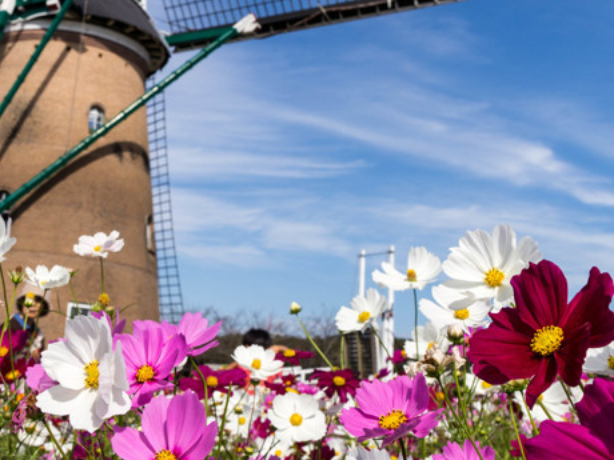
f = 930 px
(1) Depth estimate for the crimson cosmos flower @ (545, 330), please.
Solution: Estimated at 405 millimeters.
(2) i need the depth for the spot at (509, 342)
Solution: I'd say 414 millimeters.
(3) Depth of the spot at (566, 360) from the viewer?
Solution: Roughly 389 millimeters from the viewpoint.
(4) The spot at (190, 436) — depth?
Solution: The spot at (190, 436) sits about 377 millimeters away.
